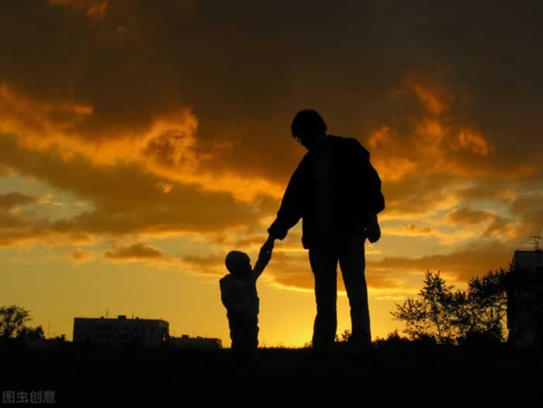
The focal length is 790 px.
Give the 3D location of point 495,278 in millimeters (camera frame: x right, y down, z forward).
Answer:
(11908, 3963, 41969)

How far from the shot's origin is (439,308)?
40.4 m

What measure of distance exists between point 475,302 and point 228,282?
3316 centimetres

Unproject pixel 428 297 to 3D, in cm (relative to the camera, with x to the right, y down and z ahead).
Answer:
(806, 478, 4047)

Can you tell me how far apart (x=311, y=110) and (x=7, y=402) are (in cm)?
552

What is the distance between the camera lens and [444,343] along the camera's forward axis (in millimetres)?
14508

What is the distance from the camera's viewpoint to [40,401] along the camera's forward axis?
578 centimetres

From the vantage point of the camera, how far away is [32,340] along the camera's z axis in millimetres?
14492

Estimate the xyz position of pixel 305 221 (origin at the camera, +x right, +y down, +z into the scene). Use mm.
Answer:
(436, 220, 10180)

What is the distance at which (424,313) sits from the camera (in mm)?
40219

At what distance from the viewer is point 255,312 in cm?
1017

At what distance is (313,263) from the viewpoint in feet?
32.9

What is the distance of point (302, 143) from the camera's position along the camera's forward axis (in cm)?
1003

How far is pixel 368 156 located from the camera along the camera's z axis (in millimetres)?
10195

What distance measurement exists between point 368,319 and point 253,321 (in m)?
1.47
